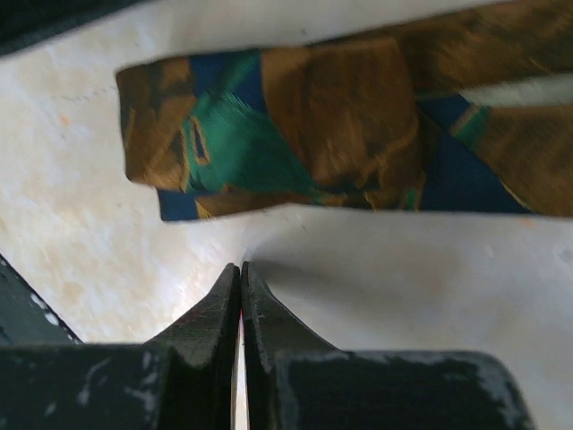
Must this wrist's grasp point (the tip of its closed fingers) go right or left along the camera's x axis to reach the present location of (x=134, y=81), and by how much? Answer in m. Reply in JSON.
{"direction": "left", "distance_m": 0.022}

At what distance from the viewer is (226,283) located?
0.385 ft

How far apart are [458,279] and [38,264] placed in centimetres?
23.4

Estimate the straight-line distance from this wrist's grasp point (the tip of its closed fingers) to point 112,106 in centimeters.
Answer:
9.2

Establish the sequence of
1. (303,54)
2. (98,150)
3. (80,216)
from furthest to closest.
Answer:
(80,216) → (98,150) → (303,54)

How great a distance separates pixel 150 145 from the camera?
0.097 m

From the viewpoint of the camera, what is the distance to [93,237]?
0.635 feet

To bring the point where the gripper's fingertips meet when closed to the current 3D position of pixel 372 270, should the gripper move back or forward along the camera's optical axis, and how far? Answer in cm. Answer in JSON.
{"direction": "back", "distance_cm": 2.1}

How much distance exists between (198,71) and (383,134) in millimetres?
44

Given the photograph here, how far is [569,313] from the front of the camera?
0.105m

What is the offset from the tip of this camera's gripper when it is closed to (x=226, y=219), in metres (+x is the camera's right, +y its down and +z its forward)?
(-0.006, -0.020, 0.001)

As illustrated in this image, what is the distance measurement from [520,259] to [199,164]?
3.42 inches

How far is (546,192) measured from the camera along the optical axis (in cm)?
9.0

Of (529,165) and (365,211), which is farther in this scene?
(365,211)

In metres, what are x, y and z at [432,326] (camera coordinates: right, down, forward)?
(0.045, 0.034, 0.122)

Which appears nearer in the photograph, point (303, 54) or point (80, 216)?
point (303, 54)

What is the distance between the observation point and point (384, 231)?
122 millimetres

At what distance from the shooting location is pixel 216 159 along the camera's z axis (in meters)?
0.088

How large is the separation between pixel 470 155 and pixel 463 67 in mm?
21

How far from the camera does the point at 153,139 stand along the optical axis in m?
0.096

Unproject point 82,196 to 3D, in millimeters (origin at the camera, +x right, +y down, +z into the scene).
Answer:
(-104, -9, 189)

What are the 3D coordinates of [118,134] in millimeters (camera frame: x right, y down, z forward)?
(-74, -36, 165)

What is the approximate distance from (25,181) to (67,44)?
0.090 m

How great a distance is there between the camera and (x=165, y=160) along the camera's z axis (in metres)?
0.095

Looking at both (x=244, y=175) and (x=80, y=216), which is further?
(x=80, y=216)

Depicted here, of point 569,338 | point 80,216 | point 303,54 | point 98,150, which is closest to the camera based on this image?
point 303,54

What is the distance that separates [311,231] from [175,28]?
0.290ft
